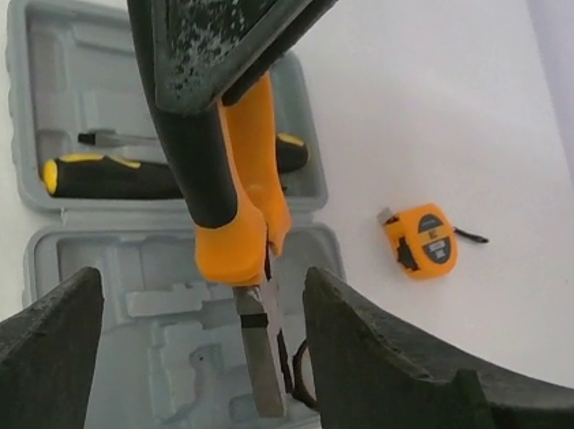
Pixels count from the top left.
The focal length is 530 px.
| L/R offset from the jaws to the grey case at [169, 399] | 1.7 cm to the left. |
| the grey case approach depth from the fingertips | 1.5 cm. |
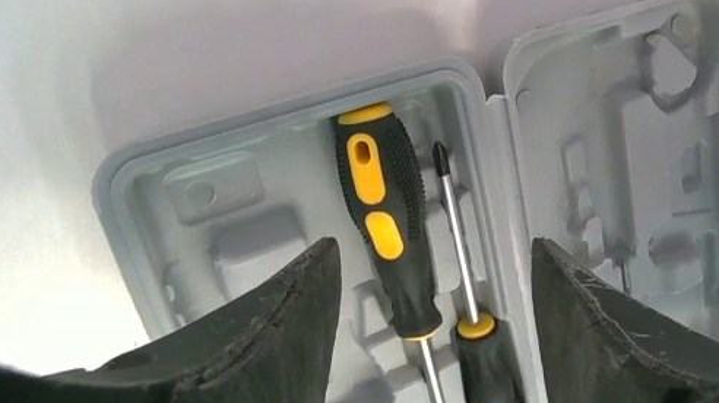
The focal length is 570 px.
| L/R offset from the jaws to the lid at [624, 98] | 7.8 cm to the right. |
| the lid at [624, 98] approach depth from the fingertips | 9.5 cm. |
